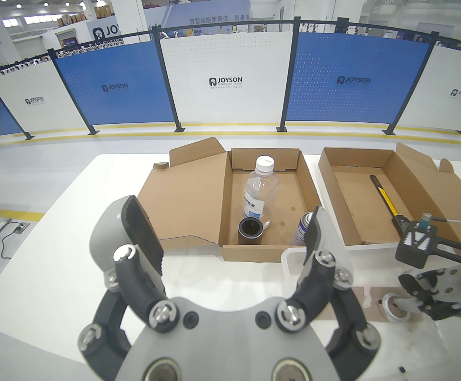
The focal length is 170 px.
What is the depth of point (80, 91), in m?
2.252
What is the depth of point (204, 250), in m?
0.387
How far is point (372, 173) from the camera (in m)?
0.516
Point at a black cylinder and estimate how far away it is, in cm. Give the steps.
Position in the image: (250, 230)
Endpoints: (250, 217), (250, 244)
Size in pixels = 244 - 217 = 27 px
Physical size ~ 5.5 cm
Depth = focal length * physical size / size in pixels = 170 * 5.5 / 27 = 34.6 cm
